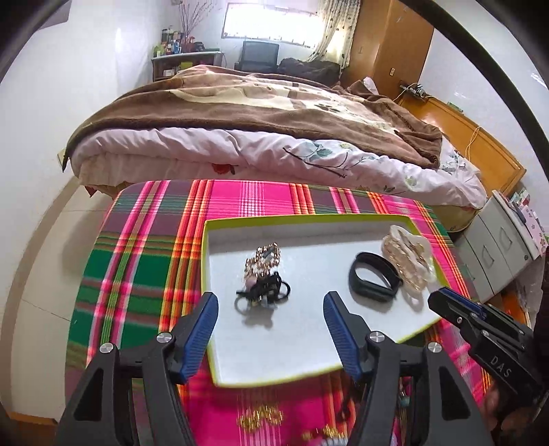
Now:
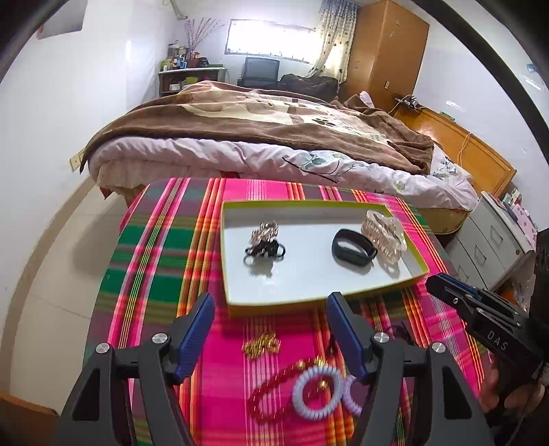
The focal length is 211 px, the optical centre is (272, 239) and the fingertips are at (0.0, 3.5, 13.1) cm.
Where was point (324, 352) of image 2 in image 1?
[335, 419]
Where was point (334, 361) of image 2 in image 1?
[345, 425]
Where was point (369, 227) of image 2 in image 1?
[393, 248]
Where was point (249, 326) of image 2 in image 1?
[245, 398]
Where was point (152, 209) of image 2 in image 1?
[122, 226]
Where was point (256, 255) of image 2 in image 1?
[252, 301]
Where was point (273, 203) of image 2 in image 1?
[275, 219]
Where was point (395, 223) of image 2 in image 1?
[422, 242]
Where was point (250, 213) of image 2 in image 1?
[243, 233]
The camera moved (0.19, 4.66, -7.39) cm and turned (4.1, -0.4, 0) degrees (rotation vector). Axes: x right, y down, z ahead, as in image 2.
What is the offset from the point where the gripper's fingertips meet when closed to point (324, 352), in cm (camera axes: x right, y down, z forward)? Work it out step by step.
Same point in image 1: (335, 419)
Lens distortion: too large to triangulate
Depth ≈ 19.0 cm
Right of the camera ≈ 5.4 cm
Down from the camera ≈ 11.5 cm
Offset = (right, down, depth) - fingertips = (5.4, 11.5, 19.0) - (0.0, 3.5, 13.1) = (5.4, 8.0, 5.9) cm
Is that point where the fingertips would close? no
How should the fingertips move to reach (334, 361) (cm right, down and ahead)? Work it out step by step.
Same point in image 1: (345, 425)
Lens distortion: too large to triangulate
Depth ≈ 18.4 cm
Right of the camera ≈ 6.4 cm
Down from the camera ≈ 12.5 cm
Offset = (right, down, depth) - fingertips = (6.4, 12.5, 18.4) - (0.0, 3.5, 13.1) = (6.4, 9.0, 5.3) cm
Is that point where the fingertips would close? no
